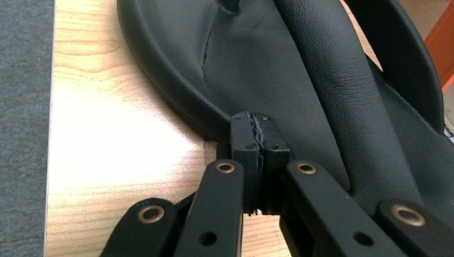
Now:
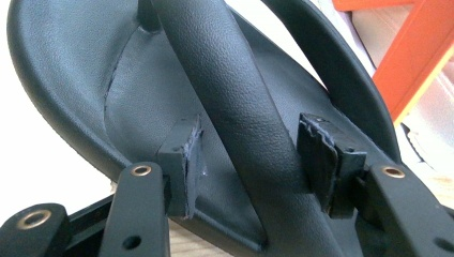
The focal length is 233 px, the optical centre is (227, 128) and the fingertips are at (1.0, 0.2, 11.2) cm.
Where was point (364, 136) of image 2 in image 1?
[411, 109]
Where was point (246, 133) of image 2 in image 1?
[347, 94]
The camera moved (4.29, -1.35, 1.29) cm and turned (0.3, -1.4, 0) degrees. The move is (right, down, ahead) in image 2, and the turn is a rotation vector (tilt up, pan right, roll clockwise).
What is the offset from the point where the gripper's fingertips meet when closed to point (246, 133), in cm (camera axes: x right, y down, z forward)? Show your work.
Same point in image 1: (347, 94)
Lens distortion: small
With the camera's turn undone = (347, 94) rotated by (-0.3, 1.4, 0) degrees = (354, 95)
Shift in x = 354 - 246 = 108 px
Pixels from centre = 354 - 227 = 127 px
Depth = (focal length × move right - pixels from centre × move ahead) / shift = (233 × 4.29 - 127 × 1.29) / 108 = (999.57 - 163.83) / 108 = 835.74 / 108 = 7.7 cm
Right of the camera = (x - centre x) × depth / focal length = (246 - 227) × 7.7 / 233 = 0.6 cm
Down from the camera = (y - centre y) × depth / focal length = (133 - 128) × 7.7 / 233 = 0.2 cm
From the fingertips = (right, down, depth) - fingertips = (0.6, 0.2, 7.7) - (1.0, 0.2, 11.2) = (-0.4, 0.0, -3.5) cm
Between the fingers? maybe
